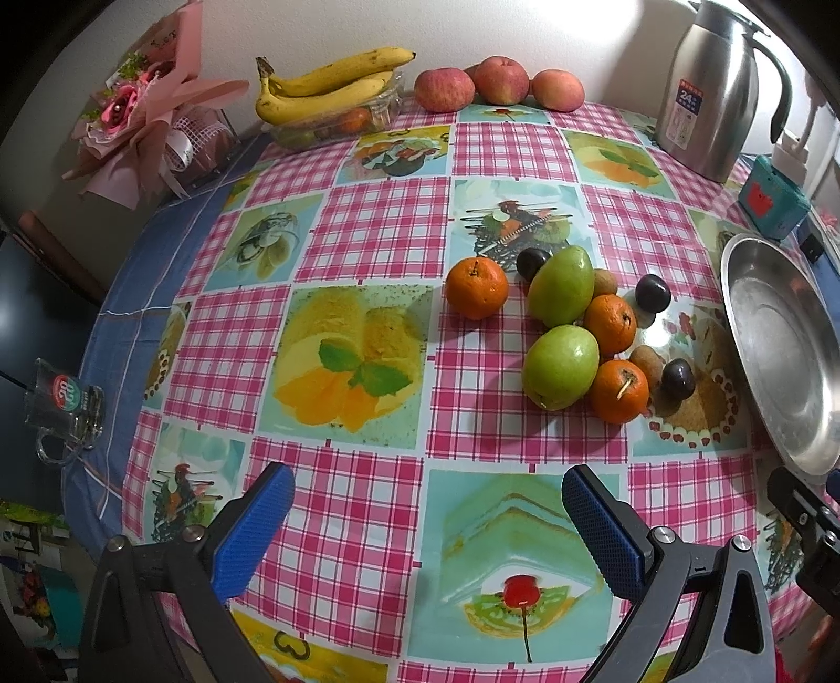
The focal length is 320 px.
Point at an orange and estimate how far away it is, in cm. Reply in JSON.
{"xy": [476, 283], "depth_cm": 18.5}
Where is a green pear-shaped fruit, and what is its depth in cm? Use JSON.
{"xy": [561, 290], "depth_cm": 17.3}
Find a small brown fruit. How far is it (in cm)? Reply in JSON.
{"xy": [605, 280], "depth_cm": 18.1}
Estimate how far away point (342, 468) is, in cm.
18.6
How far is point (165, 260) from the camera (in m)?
0.31
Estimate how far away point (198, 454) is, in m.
0.20
